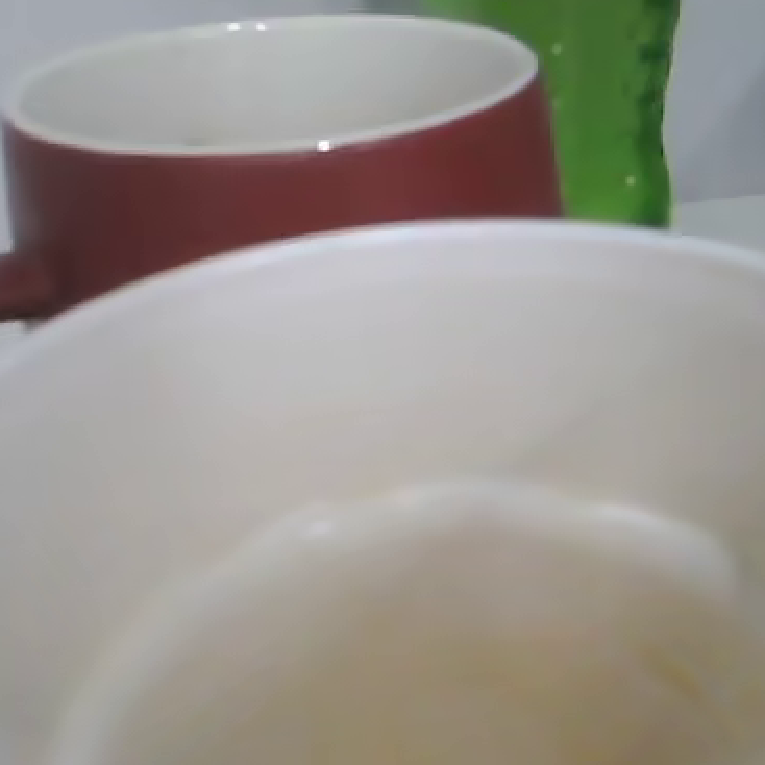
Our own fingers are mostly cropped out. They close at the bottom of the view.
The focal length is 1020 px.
Q: teleop check: sideways distance from claw to the bottle near (597, 26)?
A: right: 1.3 inches
Q: Which way and how far, on each of its three axes, should the hand travel to reach the cup near (161, 151)?
A: left: 1.3 inches, up: 2.5 inches, forward: 0.9 inches
Q: Report the depth value at the bottle near (597, 26).
A: 8.3 inches
